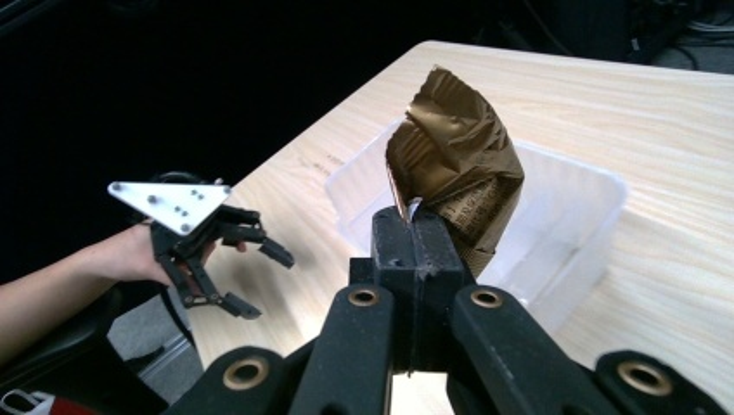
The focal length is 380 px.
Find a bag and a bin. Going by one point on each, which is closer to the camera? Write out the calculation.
Bag: at (456, 165), depth ≈ 9.9 cm
Bin: at (572, 217), depth ≈ 30.5 cm
Compare the depths: 9.9 < 30.5
Closer: bag
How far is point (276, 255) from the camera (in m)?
0.401
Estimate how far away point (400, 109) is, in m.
0.569
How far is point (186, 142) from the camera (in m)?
0.943
